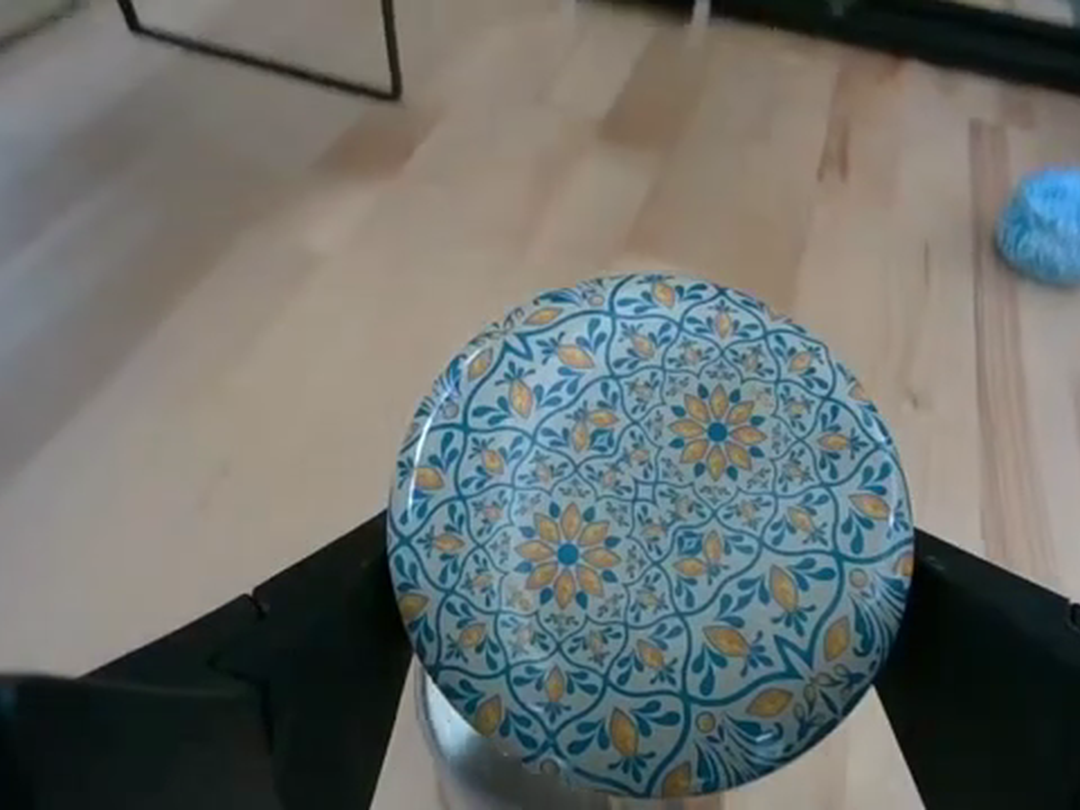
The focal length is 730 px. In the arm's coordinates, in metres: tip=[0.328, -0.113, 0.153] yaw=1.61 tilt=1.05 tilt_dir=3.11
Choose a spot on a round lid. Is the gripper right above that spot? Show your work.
Round lid: pixel (653, 529)
Spot straight below the gripper: (631, 539)
Offset right in the image ≈ -0.002 m
Offset up in the image ≈ -0.012 m
Image right, in the arm's axes = (cos(yaw), sin(yaw)) = (cos(1.61), sin(1.61)) = (-0.039, 0.999)
Image up, in the arm's axes = (-sin(yaw), cos(yaw)) = (-0.999, -0.039)
Move = offset right × image right + offset up × image up = -0.002 × (-0.039, 0.999) + (-0.012) × (-0.999, -0.039) = (0.012, -0.002) m
Target = tip + move = (0.328, -0.113) + (0.012, -0.002) = (0.340, -0.115) m
Distance to move = √(0.012² + (-0.002)²) = 0.012 m
Lined up (within 0.02 m)? 0.012 < 0.02, so yes
